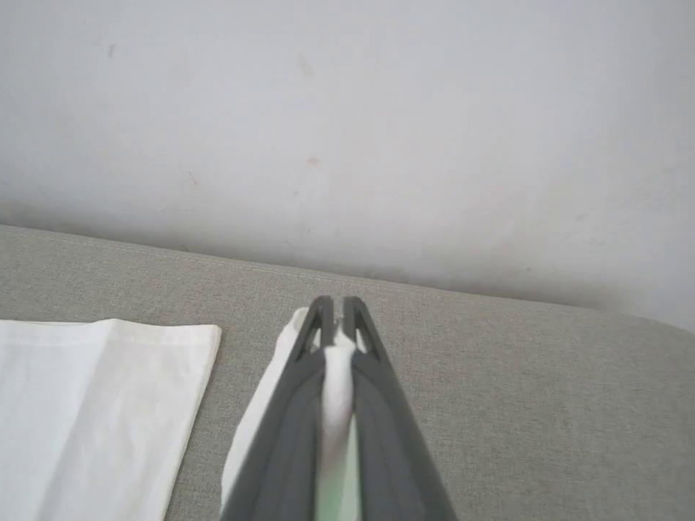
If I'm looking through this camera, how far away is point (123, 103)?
About 11.8 inches

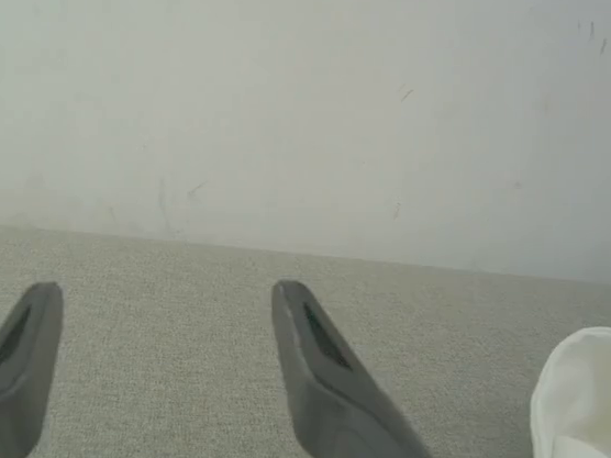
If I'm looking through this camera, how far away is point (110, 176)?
About 22.2 inches

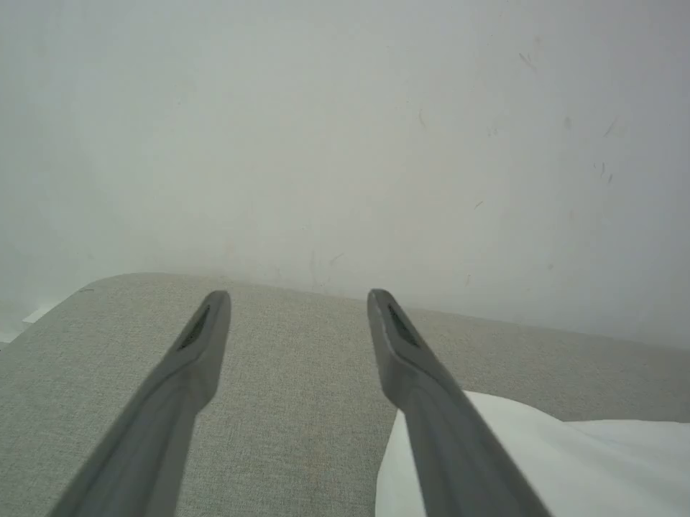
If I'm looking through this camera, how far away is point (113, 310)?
About 14.4 inches

